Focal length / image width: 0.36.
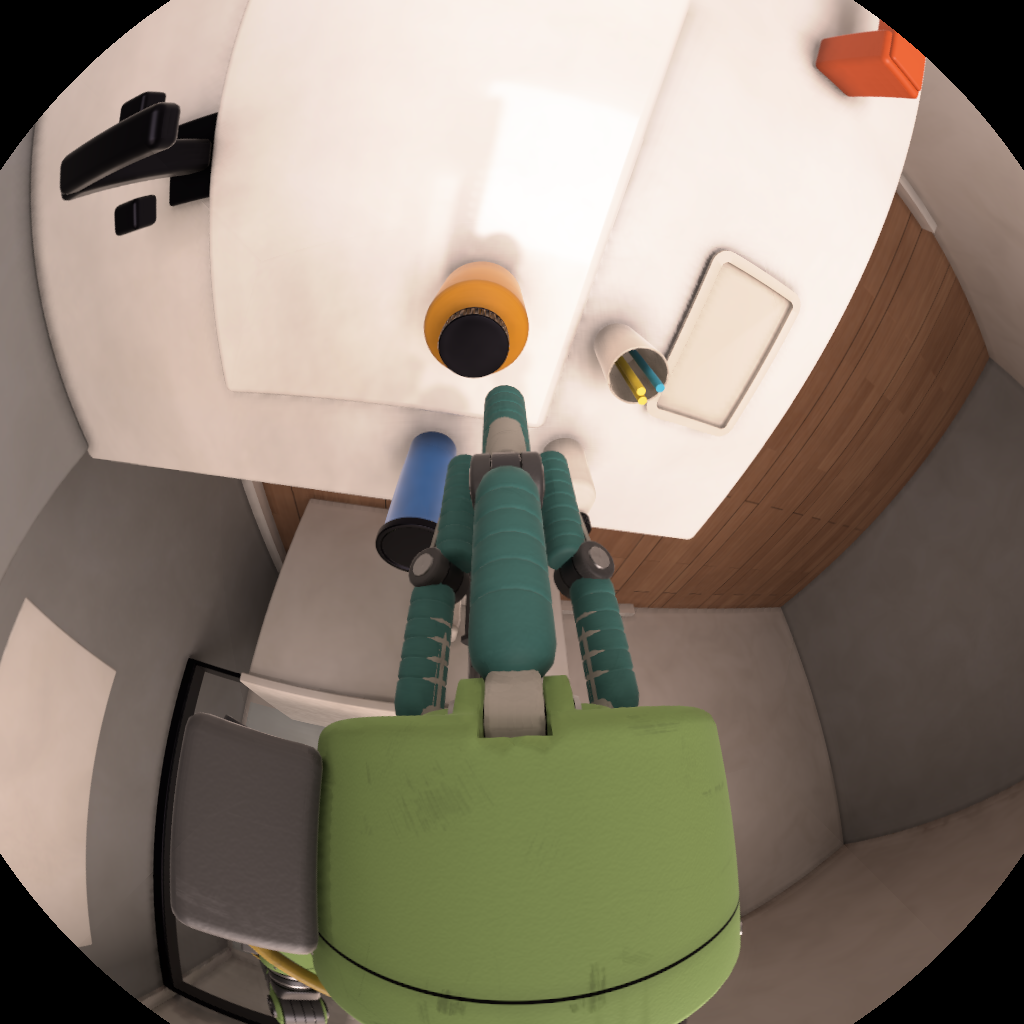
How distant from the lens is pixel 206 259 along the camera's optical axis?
23.7 cm

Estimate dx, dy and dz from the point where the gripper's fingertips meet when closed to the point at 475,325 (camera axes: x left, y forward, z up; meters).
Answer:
(0.020, 0.070, 0.094)

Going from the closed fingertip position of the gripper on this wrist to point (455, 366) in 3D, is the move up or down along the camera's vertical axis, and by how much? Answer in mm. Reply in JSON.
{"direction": "up", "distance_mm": 75}

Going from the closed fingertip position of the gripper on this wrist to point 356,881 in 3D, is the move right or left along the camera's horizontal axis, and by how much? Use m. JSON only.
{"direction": "left", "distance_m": 0.018}

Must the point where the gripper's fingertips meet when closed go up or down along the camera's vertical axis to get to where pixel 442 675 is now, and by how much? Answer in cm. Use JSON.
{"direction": "down", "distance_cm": 6.1}

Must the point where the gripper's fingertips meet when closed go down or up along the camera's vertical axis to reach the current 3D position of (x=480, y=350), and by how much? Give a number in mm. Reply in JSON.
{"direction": "up", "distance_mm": 83}

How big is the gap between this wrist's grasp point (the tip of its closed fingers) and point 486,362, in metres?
0.118

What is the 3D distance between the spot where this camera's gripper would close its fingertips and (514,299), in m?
0.150

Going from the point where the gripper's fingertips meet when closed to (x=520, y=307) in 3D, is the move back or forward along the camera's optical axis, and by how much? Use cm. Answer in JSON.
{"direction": "forward", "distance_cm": 9.0}

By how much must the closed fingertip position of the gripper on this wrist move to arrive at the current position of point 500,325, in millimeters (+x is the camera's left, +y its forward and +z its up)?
(5, 71, 95)

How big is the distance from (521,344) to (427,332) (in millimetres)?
66

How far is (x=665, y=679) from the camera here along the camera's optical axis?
2.322m

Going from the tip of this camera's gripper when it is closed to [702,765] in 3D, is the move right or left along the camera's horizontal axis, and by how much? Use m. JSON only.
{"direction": "right", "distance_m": 0.029}

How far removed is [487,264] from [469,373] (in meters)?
0.121

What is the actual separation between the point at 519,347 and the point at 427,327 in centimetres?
6.5

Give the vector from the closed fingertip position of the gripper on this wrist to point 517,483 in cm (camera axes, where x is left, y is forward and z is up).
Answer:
(-0.3, -5.8, -1.1)

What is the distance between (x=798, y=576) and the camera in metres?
2.631

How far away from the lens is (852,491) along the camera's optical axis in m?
1.840

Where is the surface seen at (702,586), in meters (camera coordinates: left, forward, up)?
(-1.465, 2.558, -0.573)

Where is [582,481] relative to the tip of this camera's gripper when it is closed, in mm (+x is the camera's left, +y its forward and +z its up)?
(-78, 265, 16)
